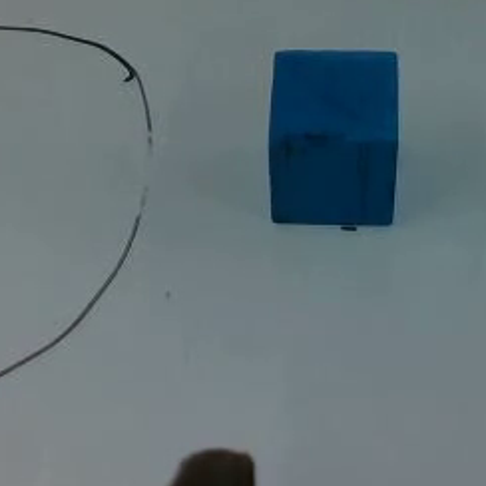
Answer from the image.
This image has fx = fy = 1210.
> To tow the blue cube near (x=333, y=114) toward the nearer side edge of the picture, do you pull it right?
1. no 2. yes
2. yes
> Which side should I shove the blue cube near (x=333, y=114) from, right or left, so it slides out of the frame across the more distant side edge?
1. right 2. left
1. right
